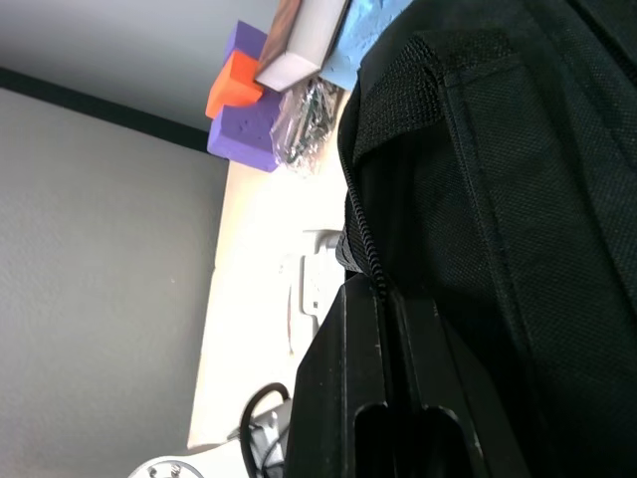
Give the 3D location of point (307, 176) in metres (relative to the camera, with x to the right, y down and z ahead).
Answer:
(-0.011, -0.062, 0.404)

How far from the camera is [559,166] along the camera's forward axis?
0.297 feet

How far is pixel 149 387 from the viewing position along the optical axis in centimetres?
68.4

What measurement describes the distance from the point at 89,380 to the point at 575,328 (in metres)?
0.743

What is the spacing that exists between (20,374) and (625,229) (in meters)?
0.767

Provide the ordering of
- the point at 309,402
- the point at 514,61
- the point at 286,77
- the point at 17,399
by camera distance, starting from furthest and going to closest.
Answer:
the point at 17,399, the point at 286,77, the point at 514,61, the point at 309,402

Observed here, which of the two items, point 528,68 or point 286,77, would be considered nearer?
point 528,68

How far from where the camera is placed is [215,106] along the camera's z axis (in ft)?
1.662

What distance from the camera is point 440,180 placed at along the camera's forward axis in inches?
4.36

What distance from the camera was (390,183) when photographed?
0.374 ft

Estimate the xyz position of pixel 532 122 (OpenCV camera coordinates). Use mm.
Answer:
(53, -28, 96)

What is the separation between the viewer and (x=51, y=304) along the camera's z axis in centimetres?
64.1

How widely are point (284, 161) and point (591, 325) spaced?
1.253ft

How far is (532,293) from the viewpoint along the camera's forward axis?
0.080 meters

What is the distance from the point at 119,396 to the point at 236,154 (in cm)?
46.7

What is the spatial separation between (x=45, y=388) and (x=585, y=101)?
76.2cm

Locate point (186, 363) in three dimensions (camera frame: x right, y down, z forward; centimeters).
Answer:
(-24.2, 23.5, 72.3)

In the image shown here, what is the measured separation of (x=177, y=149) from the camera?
84.7cm

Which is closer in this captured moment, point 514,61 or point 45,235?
point 514,61

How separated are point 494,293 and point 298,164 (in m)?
0.342

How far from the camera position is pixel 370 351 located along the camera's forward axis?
2.63 inches

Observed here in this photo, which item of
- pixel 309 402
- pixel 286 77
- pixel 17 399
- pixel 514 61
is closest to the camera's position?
pixel 309 402
